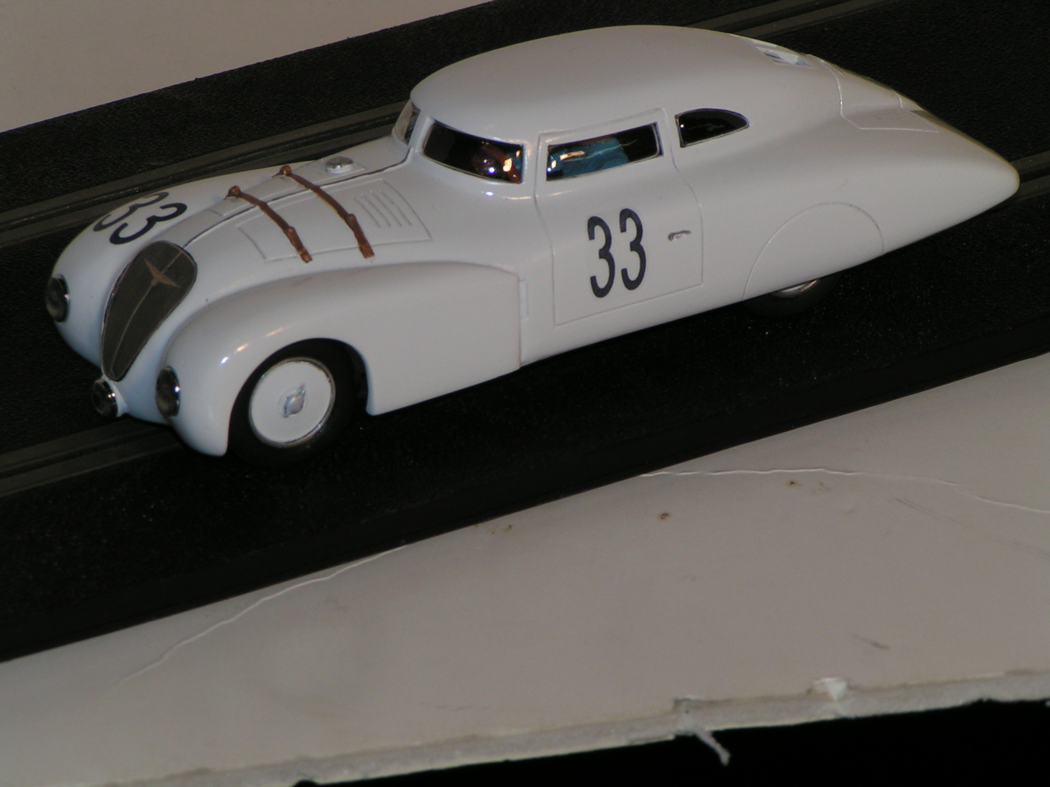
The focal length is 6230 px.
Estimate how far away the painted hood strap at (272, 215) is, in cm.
88.7
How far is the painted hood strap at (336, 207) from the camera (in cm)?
89.0
